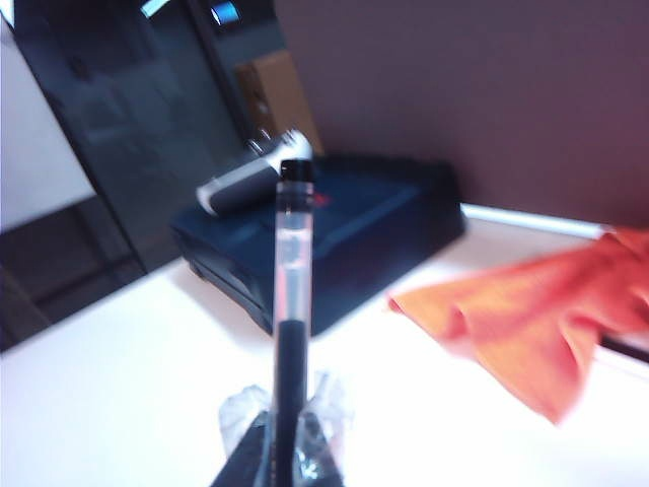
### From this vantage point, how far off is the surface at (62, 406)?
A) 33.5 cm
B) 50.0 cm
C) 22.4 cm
B) 50.0 cm

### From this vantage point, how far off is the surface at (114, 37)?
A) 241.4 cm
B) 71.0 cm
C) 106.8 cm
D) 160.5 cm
A) 241.4 cm

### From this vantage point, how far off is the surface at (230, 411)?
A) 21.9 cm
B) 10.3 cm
B) 10.3 cm

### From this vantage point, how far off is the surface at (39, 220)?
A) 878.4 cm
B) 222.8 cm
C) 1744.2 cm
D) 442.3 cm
B) 222.8 cm

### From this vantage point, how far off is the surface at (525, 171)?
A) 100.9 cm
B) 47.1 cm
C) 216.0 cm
B) 47.1 cm

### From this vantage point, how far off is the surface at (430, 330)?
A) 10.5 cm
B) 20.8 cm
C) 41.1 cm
C) 41.1 cm

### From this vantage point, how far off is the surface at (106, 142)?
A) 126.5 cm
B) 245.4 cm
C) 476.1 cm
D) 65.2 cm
B) 245.4 cm

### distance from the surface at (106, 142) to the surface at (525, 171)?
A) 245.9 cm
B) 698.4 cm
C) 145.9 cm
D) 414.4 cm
A) 245.9 cm

